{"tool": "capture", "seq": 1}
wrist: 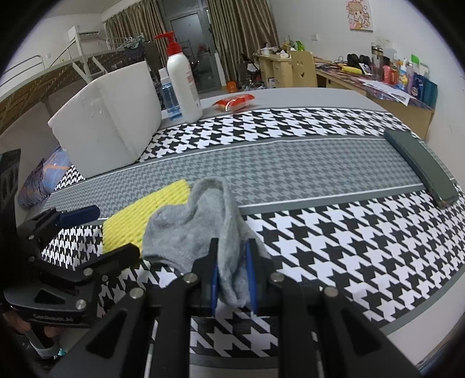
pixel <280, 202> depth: 15.8 cm
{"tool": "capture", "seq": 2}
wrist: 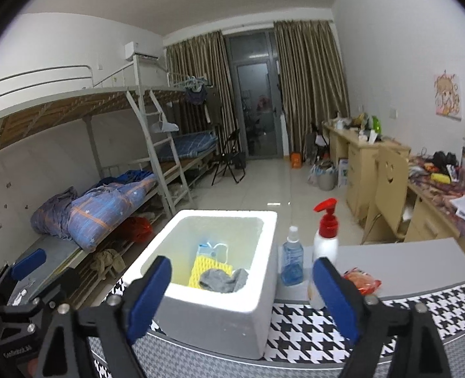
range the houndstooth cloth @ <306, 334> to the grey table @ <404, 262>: 28.9 cm
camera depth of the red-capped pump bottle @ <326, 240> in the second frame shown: 24.5 cm
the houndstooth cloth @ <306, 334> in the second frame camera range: 23.9 cm
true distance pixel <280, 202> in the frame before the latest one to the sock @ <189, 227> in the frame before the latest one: 8.3 cm
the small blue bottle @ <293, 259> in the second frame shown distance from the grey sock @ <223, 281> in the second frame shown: 12.7 cm
